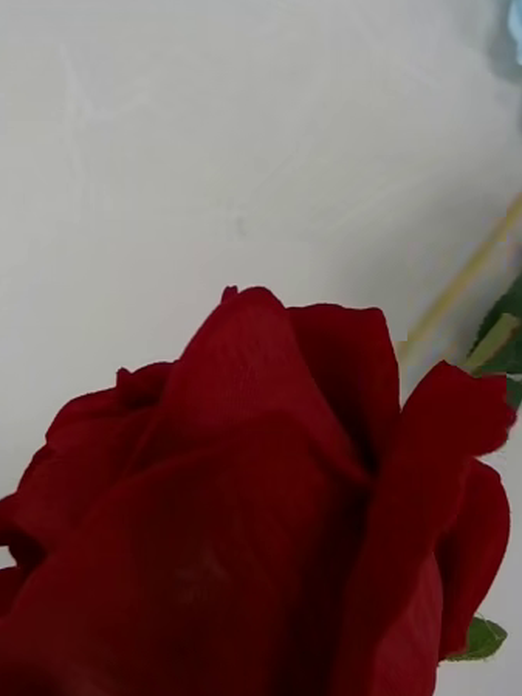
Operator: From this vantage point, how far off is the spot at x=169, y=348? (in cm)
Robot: approximately 24.3 centimeters
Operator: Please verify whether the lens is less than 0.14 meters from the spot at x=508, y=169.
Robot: no
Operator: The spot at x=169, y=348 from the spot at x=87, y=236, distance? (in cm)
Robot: approximately 5.3 centimeters
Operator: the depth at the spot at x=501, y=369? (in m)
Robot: approximately 0.232 meters
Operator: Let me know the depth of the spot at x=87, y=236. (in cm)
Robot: approximately 22.8 centimeters
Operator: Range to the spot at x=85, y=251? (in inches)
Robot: approximately 9.0 inches
